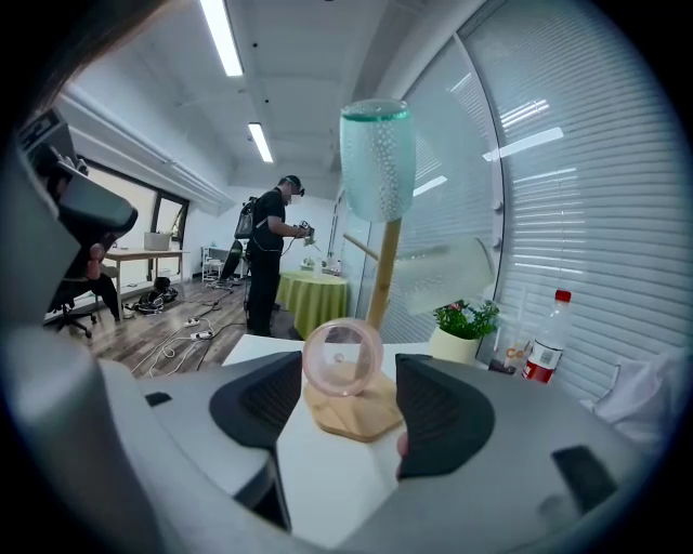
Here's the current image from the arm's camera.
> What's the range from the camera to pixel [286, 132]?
The camera is 2673mm from pixel [286, 132].
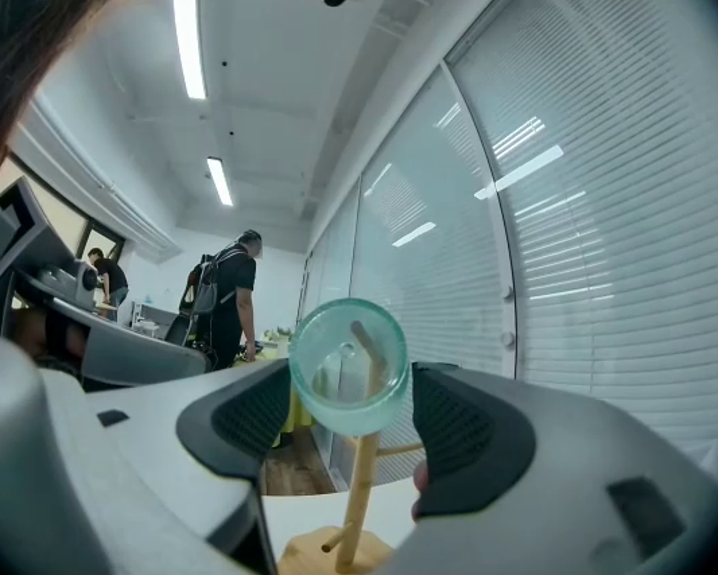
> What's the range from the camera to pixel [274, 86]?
The camera is 1541mm from pixel [274, 86].
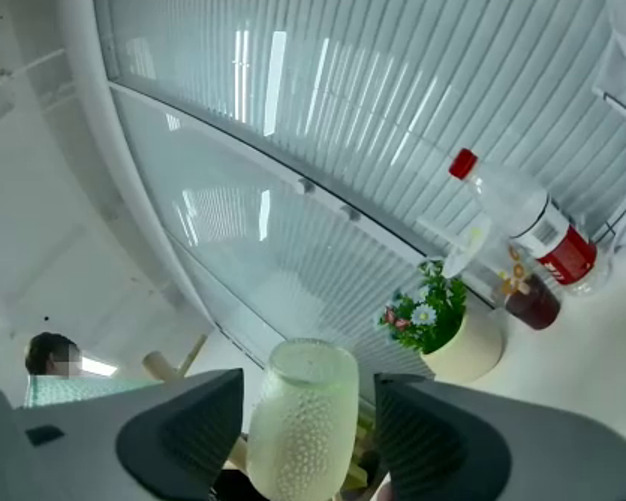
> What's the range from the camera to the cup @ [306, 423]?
The camera is 99mm from the cup @ [306, 423].
